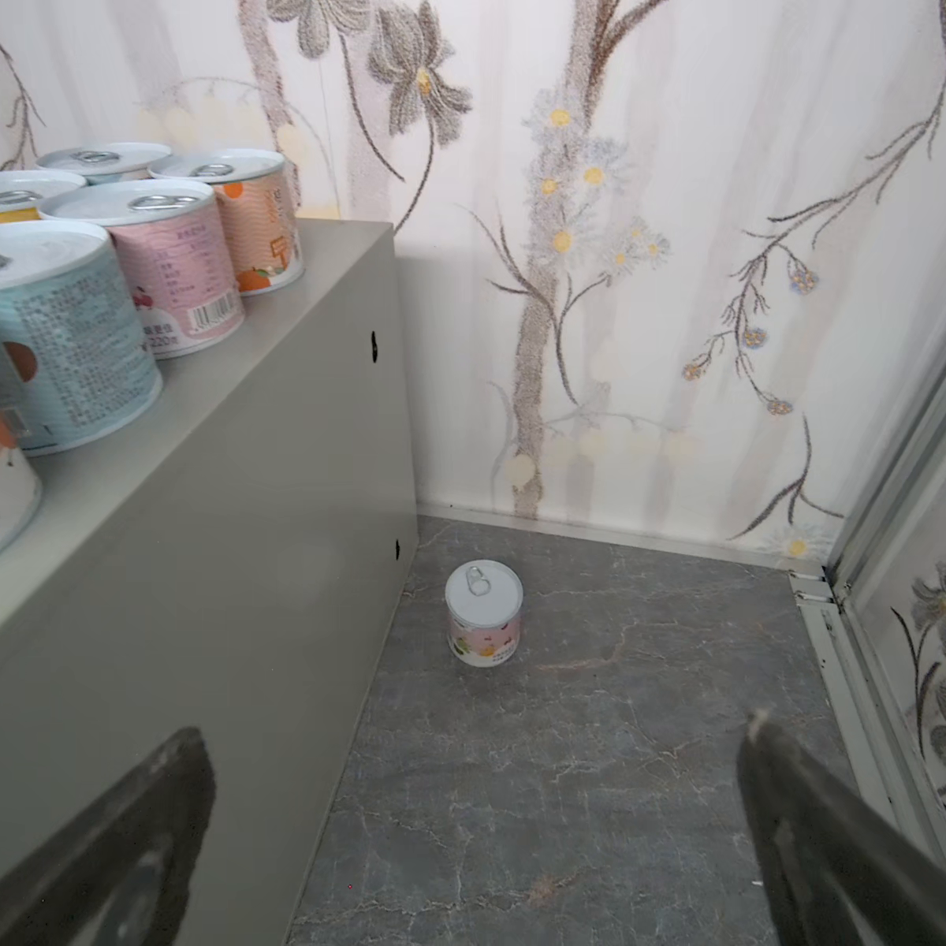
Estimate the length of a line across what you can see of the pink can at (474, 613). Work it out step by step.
Real size: about 6.8 cm
Endpoints: (448, 613), (520, 613)
Apparent size = 520 - 448 = 72 px
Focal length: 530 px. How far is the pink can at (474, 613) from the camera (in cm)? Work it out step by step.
Depth = focal length * real size / apparent size = 530 * 6.8 / 72 = 50.1 cm
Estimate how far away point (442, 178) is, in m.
0.518
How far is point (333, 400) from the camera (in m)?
0.356
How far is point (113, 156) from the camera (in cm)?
33.2
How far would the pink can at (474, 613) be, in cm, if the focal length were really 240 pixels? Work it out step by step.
Depth = focal length * real size / apparent size = 240 * 6.8 / 72 = 22.7 cm
